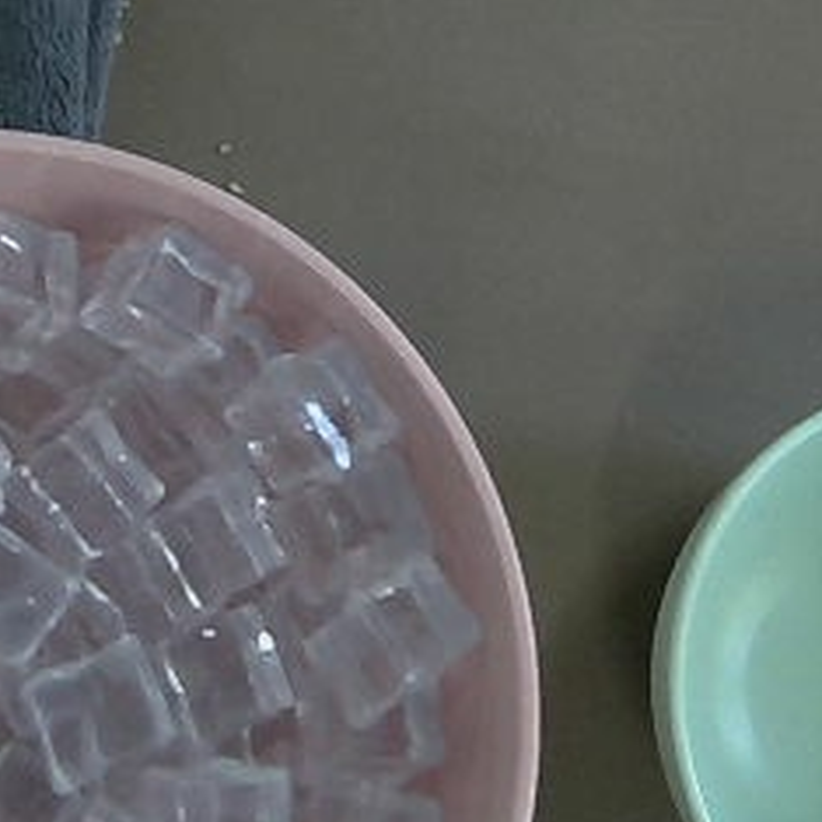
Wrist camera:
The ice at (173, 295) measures three centimetres across.
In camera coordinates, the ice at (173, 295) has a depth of thirty centimetres.
